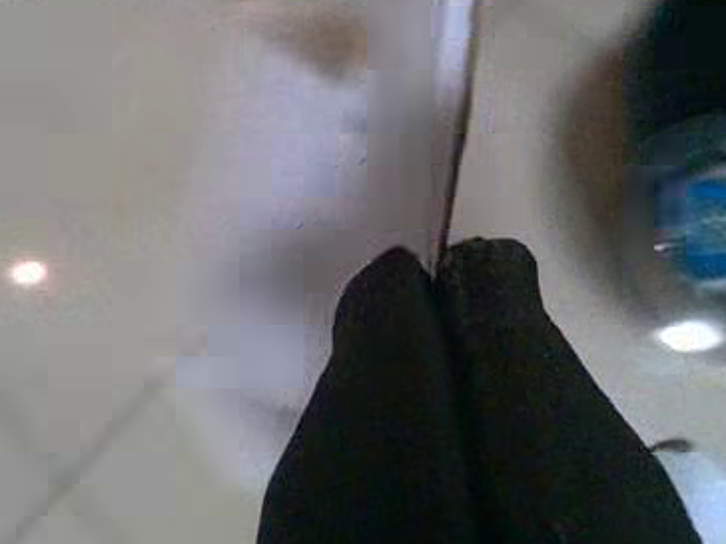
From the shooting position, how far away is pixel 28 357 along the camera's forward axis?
661 mm

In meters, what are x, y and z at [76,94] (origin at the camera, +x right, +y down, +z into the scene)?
(-0.243, -0.151, 0.680)

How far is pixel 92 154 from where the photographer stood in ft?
2.20

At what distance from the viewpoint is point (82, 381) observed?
652mm

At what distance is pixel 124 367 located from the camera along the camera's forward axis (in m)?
0.65

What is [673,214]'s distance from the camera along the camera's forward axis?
0.57 m

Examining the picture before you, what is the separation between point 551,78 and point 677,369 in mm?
235

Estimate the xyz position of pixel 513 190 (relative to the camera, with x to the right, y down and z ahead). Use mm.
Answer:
(112, -61, 600)

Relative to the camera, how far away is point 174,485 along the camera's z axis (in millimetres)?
631

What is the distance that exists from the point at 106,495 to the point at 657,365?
1.402 ft

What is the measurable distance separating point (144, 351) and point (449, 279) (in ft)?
1.95

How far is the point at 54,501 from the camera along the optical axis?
64.4cm

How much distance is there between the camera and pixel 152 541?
2.060 ft

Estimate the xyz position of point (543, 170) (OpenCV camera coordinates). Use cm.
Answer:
(13.5, -7.6, 60.2)

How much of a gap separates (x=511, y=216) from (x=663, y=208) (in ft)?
0.35

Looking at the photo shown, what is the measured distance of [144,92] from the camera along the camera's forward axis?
67.0 cm
